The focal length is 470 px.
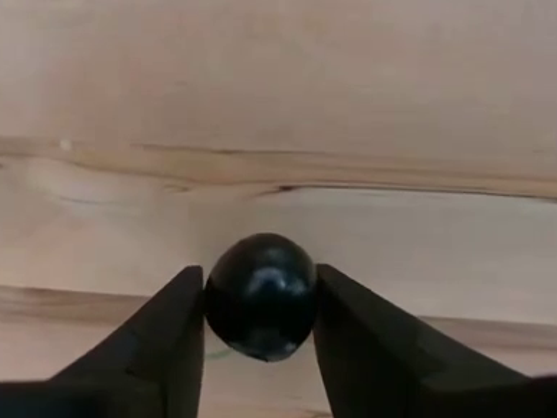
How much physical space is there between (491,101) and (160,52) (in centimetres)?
6.3

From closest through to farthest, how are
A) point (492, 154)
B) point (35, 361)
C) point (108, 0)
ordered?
point (108, 0) → point (492, 154) → point (35, 361)

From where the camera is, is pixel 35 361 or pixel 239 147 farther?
pixel 35 361

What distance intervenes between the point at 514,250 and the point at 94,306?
106 millimetres

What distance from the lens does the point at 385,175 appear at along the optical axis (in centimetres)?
10.2

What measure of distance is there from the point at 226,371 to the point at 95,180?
0.071 m

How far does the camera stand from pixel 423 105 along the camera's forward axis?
0.307 feet

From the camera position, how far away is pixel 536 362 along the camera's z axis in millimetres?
141

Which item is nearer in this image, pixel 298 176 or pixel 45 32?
pixel 45 32

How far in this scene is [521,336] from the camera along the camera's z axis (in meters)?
0.134

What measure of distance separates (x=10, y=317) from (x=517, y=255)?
0.133 m

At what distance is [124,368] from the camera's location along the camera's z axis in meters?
0.060

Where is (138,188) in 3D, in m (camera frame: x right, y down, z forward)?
(-0.031, -0.005, 0.101)

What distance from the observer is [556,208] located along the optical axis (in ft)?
0.360

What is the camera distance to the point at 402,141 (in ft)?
0.322

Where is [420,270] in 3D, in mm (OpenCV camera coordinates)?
(34, 15, 119)

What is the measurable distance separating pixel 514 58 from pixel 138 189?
7.8 cm

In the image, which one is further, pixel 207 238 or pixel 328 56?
pixel 207 238

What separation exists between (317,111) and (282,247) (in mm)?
27

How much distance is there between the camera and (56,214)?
0.104 metres

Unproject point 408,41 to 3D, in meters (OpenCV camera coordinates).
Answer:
(0.023, -0.030, 0.086)

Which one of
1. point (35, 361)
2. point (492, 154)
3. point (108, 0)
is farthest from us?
point (35, 361)

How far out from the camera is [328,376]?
93mm
